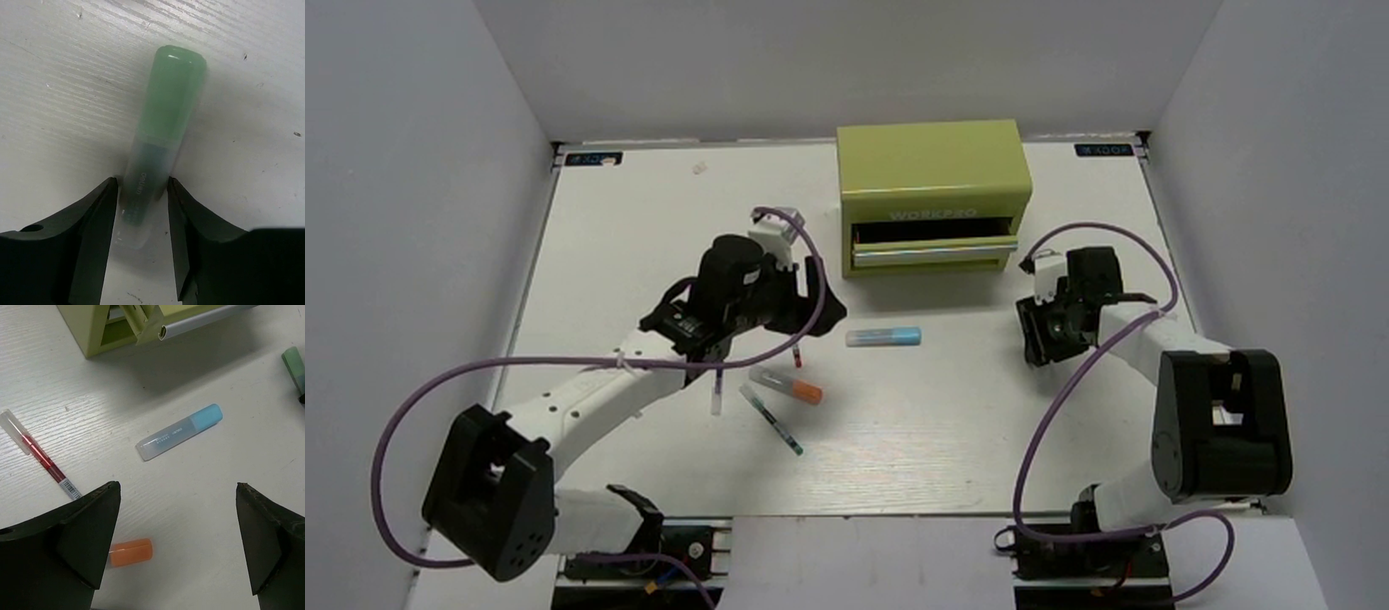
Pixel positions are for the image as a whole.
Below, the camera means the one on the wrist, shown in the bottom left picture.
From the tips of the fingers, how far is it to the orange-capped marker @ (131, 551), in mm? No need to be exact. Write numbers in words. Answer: one hundred forty-eight millimetres
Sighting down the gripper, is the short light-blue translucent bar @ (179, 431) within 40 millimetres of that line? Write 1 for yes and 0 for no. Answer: 0
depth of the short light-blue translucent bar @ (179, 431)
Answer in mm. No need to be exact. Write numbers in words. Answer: two hundred ninety-seven millimetres
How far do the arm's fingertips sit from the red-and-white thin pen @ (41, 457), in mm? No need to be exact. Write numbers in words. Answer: one hundred sixty-five millimetres
